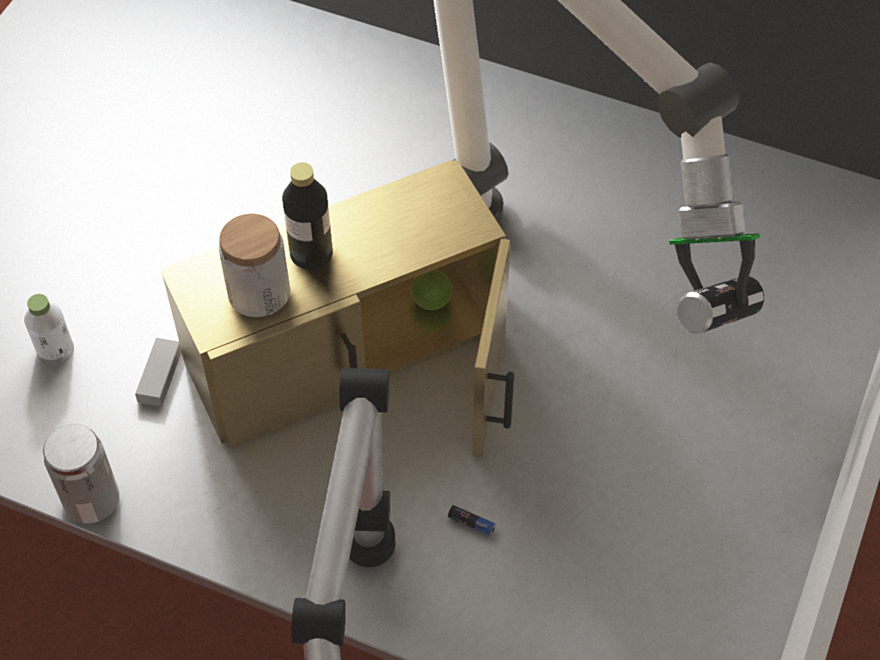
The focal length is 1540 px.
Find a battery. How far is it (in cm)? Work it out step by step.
Pixel: (471, 520)
Opposite edges: (450, 510), (493, 529)
Span in pixels = sqrt((493 - 450)**2 + (529 - 510)**2) = 47 px
Physical span ~ 6.5 cm
Distance = focal length * physical span / span in pixels = 1540 * 6.5 / 47 = 213.0 cm
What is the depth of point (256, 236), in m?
1.960
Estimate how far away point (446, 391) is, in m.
2.252
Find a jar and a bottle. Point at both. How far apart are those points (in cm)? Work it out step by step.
Jar: pixel (253, 265), depth ~ 194.8 cm
Bottle: pixel (307, 219), depth ~ 199.8 cm
Difference in the image plane ~ 8.8 cm
Depth difference = 199.8 - 194.8 = 5.0 cm
Distance = sqrt(difference in the image plane**2 + depth difference**2) = sqrt(8.8**2 + 5.0**2) = 10.1 cm
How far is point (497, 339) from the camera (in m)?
2.137
